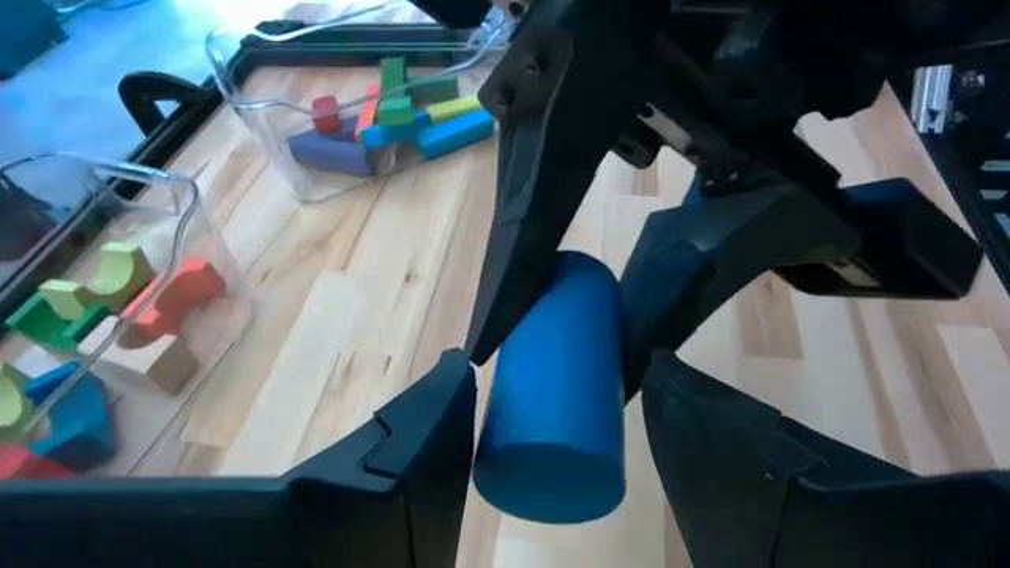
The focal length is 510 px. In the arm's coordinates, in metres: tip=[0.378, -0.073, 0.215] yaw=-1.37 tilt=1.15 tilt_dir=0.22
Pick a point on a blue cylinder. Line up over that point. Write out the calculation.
Blue cylinder: pixel (548, 464)
Where the gripper would land: (556, 378)
Offset right in the picture ≈ -0.003 m
Offset up in the picture ≈ -0.021 m
Picture right, in the arm's axes = (cos(yaw), sin(yaw)) = (cos(-1.37), sin(-1.37)) = (0.199, -0.980)
Picture up, in the arm's axes = (-sin(yaw), cos(yaw)) = (0.980, 0.199)
Move = offset right × picture right + offset up × picture up = -0.003 × (0.199, -0.980) + (-0.021) × (0.980, 0.199) = (-0.021, -0.001) m
Goal = tip + move = (0.378, -0.073) + (-0.021, -0.001) = (0.357, -0.074) m
Length of the move = √((-0.021)² + (-0.001)²) = 0.021 m
Lined up before the move (within 0.02 m)? 0.021 ≥ 0.02, so no
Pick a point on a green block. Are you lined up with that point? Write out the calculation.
Green block: pixel (395, 108)
Where the gripper would land: (556, 378)
Offset right in the picture ≈ -0.120 m
Offset up in the picture ≈ 0.388 m
Picture right, in the arm's axes = (cos(yaw), sin(yaw)) = (cos(-1.37), sin(-1.37)) = (0.199, -0.980)
Picture up, in the arm's axes = (-sin(yaw), cos(yaw)) = (0.980, 0.199)
Move = offset right × picture right + offset up × picture up = -0.120 × (0.199, -0.980) + 0.388 × (0.980, 0.199) = (0.356, 0.195) m
Goal = tip + move = (0.378, -0.073) + (0.356, 0.195) = (0.734, 0.122) m
Length of the move = √(0.356² + 0.195²) = 0.406 m
Lined up (within 0.02 m)? 0.406 ≥ 0.02, so no
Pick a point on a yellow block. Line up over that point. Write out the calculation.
Yellow block: pixel (447, 109)
Where the gripper would land: (556, 378)
Offset right in the picture ≈ -0.078 m
Offset up in the picture ≈ 0.421 m
Picture right, in the arm's axes = (cos(yaw), sin(yaw)) = (cos(-1.37), sin(-1.37)) = (0.199, -0.980)
Picture up, in the arm's axes = (-sin(yaw), cos(yaw)) = (0.980, 0.199)
Move = offset right × picture right + offset up × picture up = -0.078 × (0.199, -0.980) + 0.421 × (0.980, 0.199) = (0.397, 0.160) m
Goal = tip + move = (0.378, -0.073) + (0.397, 0.160) = (0.775, 0.087) m
Length of the move = √(0.397² + 0.160²) = 0.428 m
Lined up before the move (within 0.02 m)? 0.428 ≥ 0.02, so no
